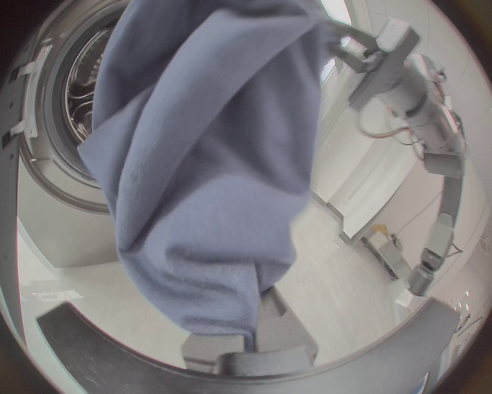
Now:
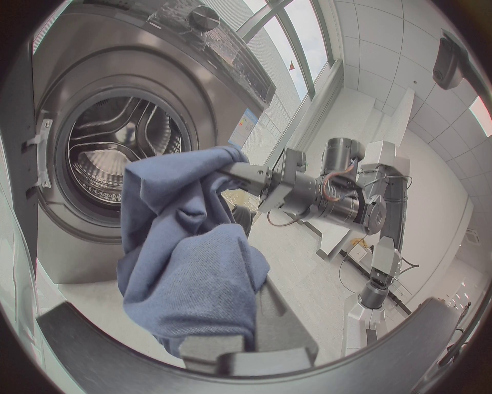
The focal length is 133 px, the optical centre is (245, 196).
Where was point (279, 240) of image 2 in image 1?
[303, 218]
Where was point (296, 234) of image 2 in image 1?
[318, 215]
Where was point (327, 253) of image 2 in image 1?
[350, 236]
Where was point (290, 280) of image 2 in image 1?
[316, 262]
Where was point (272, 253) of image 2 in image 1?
[296, 231]
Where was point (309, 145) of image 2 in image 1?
[336, 120]
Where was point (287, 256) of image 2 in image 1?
[311, 235]
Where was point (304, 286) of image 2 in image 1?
[329, 268]
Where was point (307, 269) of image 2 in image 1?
[331, 251]
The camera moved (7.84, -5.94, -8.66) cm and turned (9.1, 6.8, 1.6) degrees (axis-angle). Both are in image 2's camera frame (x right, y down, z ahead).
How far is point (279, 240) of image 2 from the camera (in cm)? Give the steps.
In image 1: (303, 218)
Lens distortion: small
Corrected for the turn = (303, 218) rotated by (-9.1, -6.8, -1.6) degrees = (288, 238)
Shift in x = 288 - 279 = 9 px, too small to triangulate
Depth by eye: about 140.1 cm
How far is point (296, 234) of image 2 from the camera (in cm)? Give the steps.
In image 1: (318, 215)
Lens distortion: too large to triangulate
Depth by eye: about 178.2 cm
